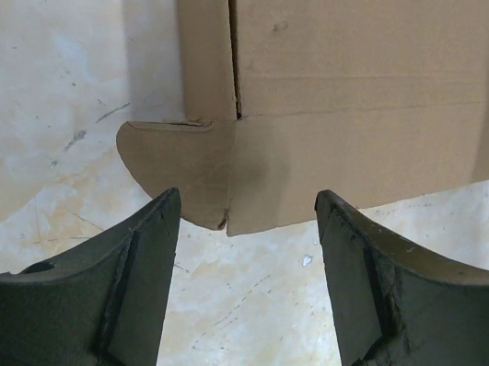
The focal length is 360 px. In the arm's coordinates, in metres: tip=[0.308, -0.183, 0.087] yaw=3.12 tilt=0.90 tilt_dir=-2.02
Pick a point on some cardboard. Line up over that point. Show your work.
Cardboard: pixel (379, 51)
Going straight down, the gripper lands at: (242, 195)
Gap right in the picture: about 0.078 m
Gap up in the picture: about 0.069 m
Picture right, in the arm's axes = (cos(yaw), sin(yaw)) = (cos(3.12), sin(3.12)) = (-1.000, 0.022)
Picture up, in the arm's axes = (-sin(yaw), cos(yaw)) = (-0.022, -1.000)
Move = gap right * picture right + gap up * picture up = 0.078 * (-1.000, 0.022) + 0.069 * (-0.022, -1.000) = (-0.080, -0.067) m
Target = tip + move = (0.308, -0.183) + (-0.080, -0.067) = (0.228, -0.250) m
Length of the move = sqrt((-0.080)^2 + (-0.067)^2) = 0.104 m
Lined up before the move (within 0.02 m)? 0.104 >= 0.02, so no
